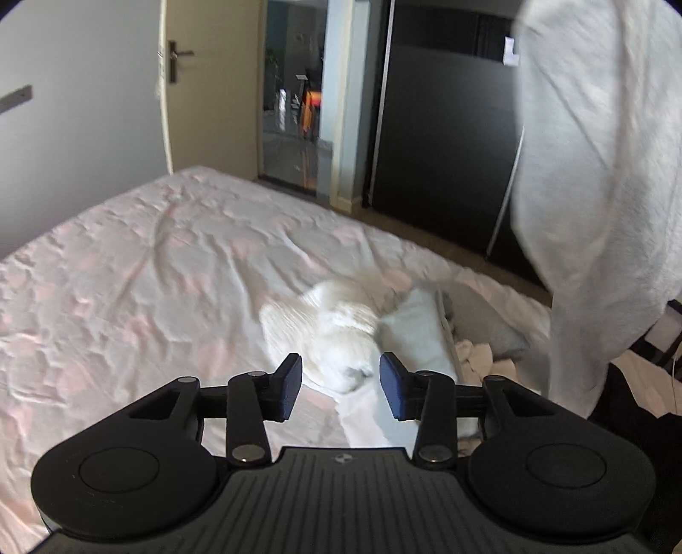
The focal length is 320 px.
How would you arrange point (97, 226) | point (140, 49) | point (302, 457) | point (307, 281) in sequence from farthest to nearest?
point (140, 49)
point (97, 226)
point (307, 281)
point (302, 457)

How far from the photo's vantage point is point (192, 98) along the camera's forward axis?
127.2 cm

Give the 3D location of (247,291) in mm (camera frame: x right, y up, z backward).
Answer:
(-167, -7, -536)

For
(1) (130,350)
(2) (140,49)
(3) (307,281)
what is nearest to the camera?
(1) (130,350)

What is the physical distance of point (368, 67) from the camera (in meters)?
1.320

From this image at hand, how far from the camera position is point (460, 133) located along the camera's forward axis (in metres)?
1.283

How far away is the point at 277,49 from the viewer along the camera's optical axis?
3.190 meters

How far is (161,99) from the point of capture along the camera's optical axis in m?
1.168

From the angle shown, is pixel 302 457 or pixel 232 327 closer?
pixel 302 457

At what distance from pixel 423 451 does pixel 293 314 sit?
421 mm

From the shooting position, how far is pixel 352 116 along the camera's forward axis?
150.1cm

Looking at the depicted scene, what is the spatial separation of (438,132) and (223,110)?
3.684 feet

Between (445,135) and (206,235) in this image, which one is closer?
(206,235)

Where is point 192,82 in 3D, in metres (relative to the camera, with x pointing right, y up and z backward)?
(-0.752, 1.015, -1.221)

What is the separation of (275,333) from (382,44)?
154.5 cm

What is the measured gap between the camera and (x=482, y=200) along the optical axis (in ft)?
4.540

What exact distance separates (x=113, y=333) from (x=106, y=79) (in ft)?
4.454

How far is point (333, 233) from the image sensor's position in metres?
0.708

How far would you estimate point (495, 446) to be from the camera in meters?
0.059

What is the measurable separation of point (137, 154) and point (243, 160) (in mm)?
683

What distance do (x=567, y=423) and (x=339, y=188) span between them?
182.2cm

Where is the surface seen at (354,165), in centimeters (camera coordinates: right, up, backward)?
(5.7, 65.9, -165.1)

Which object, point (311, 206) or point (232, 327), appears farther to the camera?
point (311, 206)
